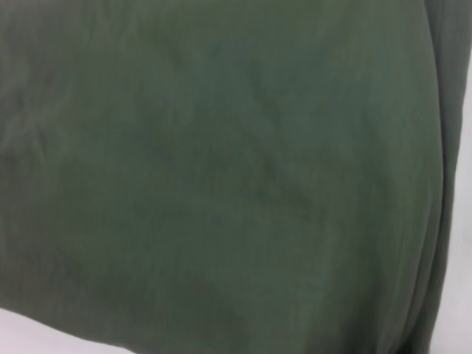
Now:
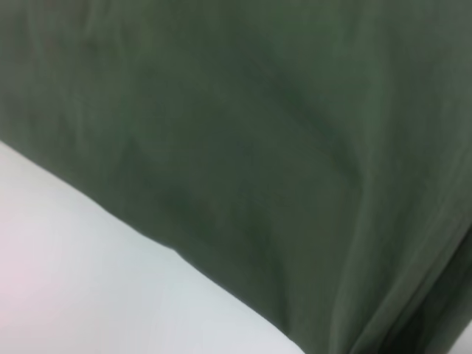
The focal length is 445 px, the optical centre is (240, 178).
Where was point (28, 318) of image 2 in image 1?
out of view
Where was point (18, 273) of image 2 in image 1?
out of view
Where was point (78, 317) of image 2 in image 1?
out of view
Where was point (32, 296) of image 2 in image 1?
out of view
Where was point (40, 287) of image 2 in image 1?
out of view
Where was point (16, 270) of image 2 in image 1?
out of view
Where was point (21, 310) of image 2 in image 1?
out of view
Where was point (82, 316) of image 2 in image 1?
out of view
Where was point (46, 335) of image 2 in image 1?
out of view
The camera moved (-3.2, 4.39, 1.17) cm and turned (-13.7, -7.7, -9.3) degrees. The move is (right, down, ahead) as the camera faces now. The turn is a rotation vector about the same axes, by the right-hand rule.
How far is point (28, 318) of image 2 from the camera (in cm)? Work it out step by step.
Match in image 1: out of view, so can't triangulate
Depth ≈ 32.4 cm
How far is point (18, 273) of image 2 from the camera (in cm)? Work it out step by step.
Match in image 1: out of view, so can't triangulate
Depth ≈ 33.7 cm
